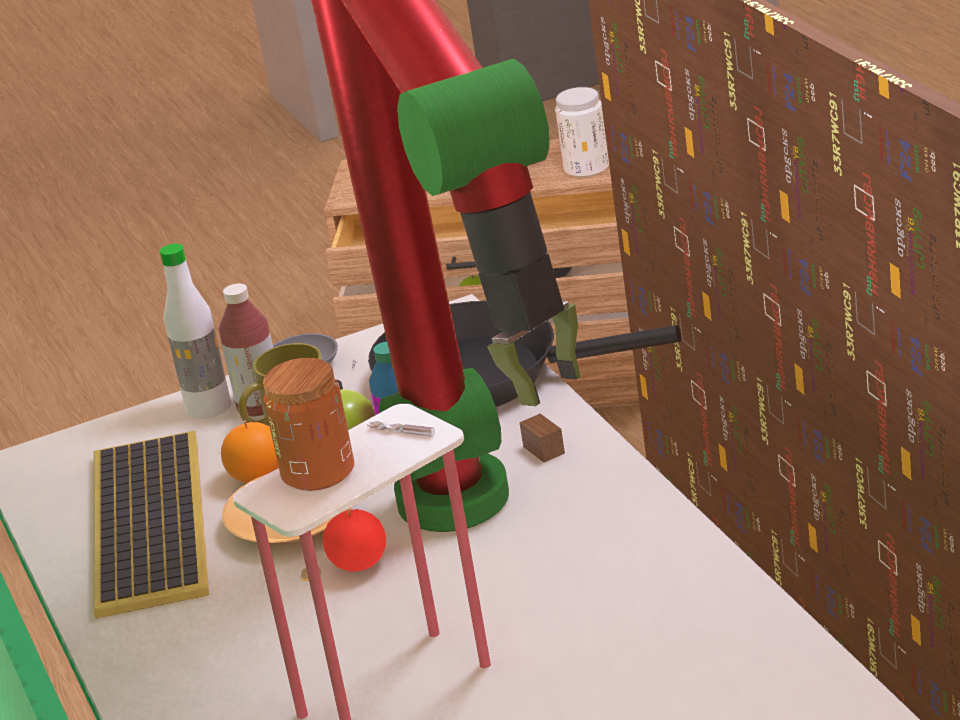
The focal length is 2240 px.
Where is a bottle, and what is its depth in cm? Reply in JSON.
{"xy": [192, 340], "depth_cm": 282.7}
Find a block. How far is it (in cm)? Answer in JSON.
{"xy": [542, 437], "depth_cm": 265.7}
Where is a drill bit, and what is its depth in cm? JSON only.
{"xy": [403, 428], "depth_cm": 222.4}
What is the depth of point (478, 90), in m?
2.05
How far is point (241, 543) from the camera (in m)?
2.61
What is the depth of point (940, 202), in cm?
228.9
